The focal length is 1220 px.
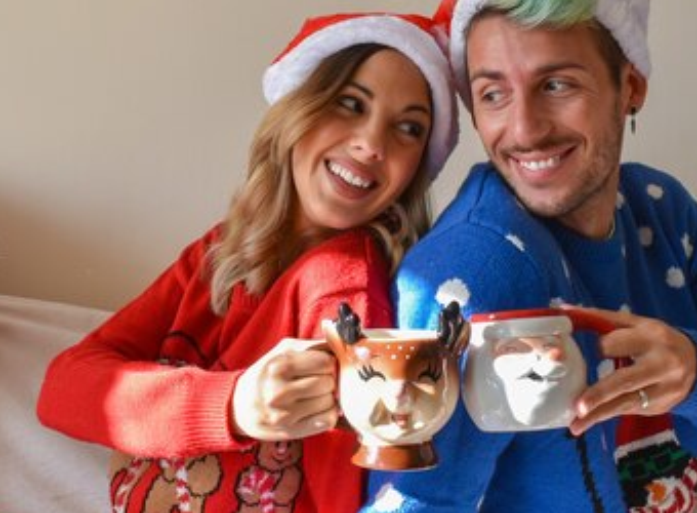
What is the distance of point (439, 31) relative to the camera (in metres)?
1.26

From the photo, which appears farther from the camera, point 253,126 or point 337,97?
point 253,126

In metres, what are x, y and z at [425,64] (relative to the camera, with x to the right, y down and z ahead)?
(0.08, -0.19, 1.23)

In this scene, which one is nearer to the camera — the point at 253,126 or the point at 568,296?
the point at 568,296

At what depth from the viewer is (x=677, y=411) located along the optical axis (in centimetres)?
108

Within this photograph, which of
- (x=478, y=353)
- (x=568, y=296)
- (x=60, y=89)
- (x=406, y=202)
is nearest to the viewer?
(x=478, y=353)

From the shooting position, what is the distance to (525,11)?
114 centimetres

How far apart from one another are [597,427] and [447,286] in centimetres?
20

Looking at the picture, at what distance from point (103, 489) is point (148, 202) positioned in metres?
0.46

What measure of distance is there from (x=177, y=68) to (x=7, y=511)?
670 millimetres

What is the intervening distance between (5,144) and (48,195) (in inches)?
3.8

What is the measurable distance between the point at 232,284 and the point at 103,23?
0.66m

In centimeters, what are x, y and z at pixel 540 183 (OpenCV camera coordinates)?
(18, -7, 115)

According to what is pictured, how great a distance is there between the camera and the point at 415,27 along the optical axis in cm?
123

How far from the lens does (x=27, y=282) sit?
1846mm

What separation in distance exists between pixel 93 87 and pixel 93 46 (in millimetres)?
59

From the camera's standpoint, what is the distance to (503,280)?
3.36 feet

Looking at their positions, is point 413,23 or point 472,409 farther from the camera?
point 413,23

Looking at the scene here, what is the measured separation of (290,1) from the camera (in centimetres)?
178

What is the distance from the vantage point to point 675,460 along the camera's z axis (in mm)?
1170

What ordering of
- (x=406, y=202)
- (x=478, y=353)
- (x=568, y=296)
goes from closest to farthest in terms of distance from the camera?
(x=478, y=353) < (x=568, y=296) < (x=406, y=202)

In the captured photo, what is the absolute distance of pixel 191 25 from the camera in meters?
1.79

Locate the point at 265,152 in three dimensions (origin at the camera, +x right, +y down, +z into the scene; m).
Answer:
(-0.09, -0.11, 1.30)
